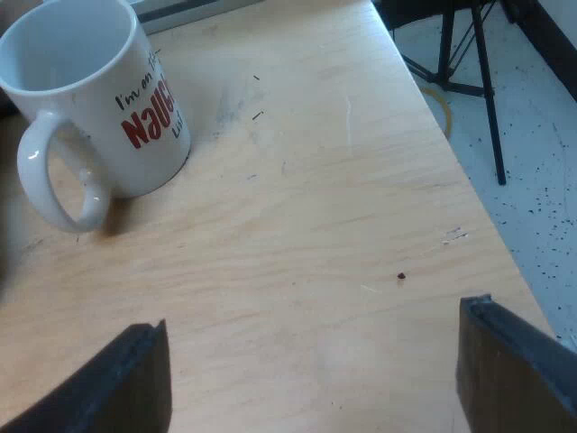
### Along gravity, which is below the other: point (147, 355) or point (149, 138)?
Point (149, 138).

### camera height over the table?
270 mm.

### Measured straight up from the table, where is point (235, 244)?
0 mm.

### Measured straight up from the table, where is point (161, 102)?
52 mm.

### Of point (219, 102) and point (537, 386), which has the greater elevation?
Point (537, 386).

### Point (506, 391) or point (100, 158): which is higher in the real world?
Point (506, 391).

